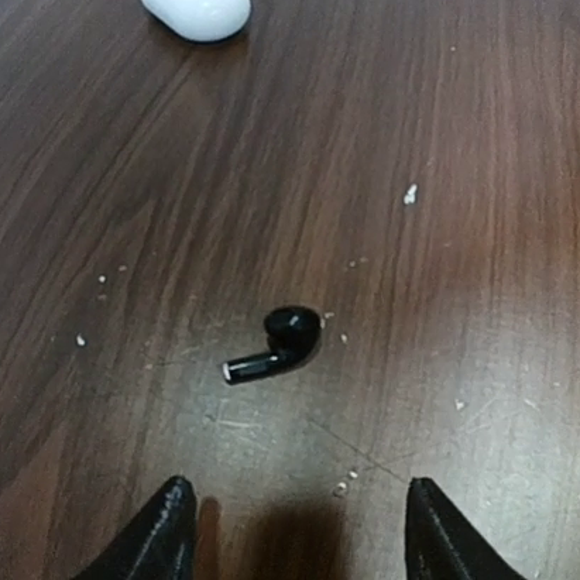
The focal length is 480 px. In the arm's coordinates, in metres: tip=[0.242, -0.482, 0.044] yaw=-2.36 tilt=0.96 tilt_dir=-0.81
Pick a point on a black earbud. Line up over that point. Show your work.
Black earbud: at (291, 326)
Where the gripper would land: (296, 504)
Error right in the picture ~ -0.002 m
Error up in the picture ~ 0.050 m
Picture right, in the arm's axes = (cos(yaw), sin(yaw)) = (cos(-2.36), sin(-2.36)) = (-0.710, -0.704)
Picture up, in the arm's axes = (-sin(yaw), cos(yaw)) = (0.704, -0.710)
Move = error right * picture right + error up * picture up = -0.002 * (-0.710, -0.704) + 0.050 * (0.704, -0.710) = (0.037, -0.034) m
Goal = tip + move = (0.242, -0.482) + (0.037, -0.034) = (0.279, -0.516) m
Length of the move = sqrt(0.037**2 + (-0.034)**2) = 0.050 m
Lined up already (within 0.02 m)? 0.050 >= 0.02, so no
